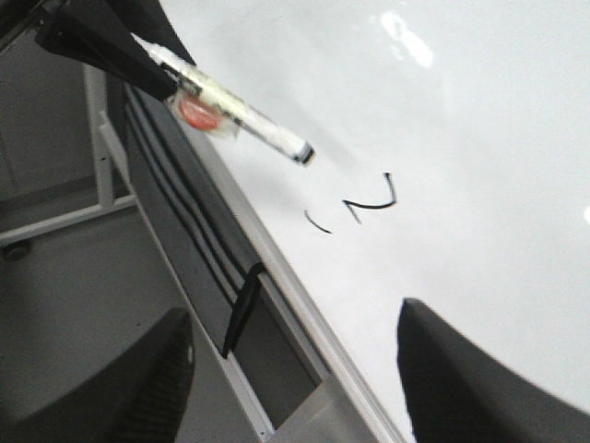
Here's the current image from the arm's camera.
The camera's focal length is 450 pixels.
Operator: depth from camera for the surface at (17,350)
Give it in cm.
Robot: Approx. 105.3cm
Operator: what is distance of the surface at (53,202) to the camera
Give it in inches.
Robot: Approx. 48.7in
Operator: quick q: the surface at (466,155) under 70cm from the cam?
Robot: Yes
